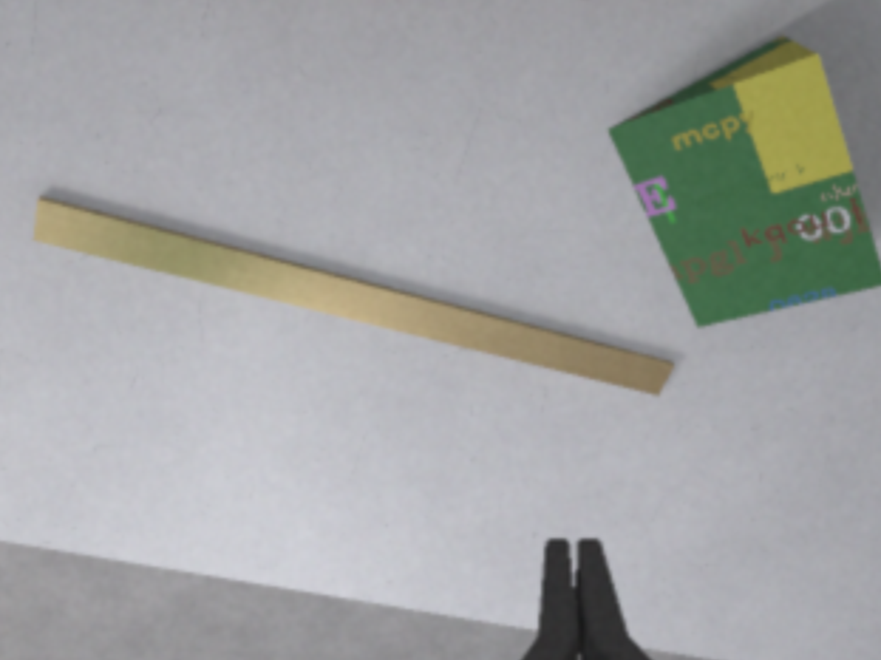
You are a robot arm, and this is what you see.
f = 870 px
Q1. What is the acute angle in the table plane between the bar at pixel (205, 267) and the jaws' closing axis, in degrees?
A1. 21 deg

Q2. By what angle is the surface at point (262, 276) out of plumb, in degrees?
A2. 89 deg

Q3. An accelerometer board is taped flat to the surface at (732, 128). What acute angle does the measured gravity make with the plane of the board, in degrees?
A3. 67 deg

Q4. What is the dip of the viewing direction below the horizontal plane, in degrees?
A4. 60 deg

